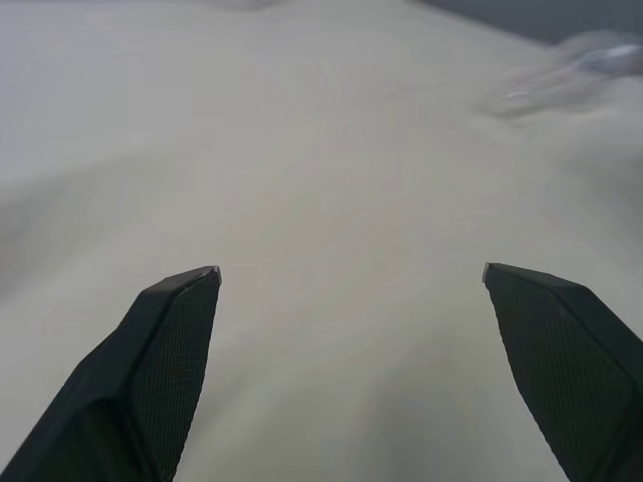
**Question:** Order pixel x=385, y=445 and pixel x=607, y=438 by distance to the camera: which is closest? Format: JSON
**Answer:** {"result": "pixel x=607, y=438"}

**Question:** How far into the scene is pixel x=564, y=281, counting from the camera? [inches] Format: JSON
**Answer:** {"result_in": 3.1}

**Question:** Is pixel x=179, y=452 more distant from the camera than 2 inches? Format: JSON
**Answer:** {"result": true}

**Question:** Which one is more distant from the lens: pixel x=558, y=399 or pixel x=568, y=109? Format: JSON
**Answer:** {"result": "pixel x=568, y=109"}

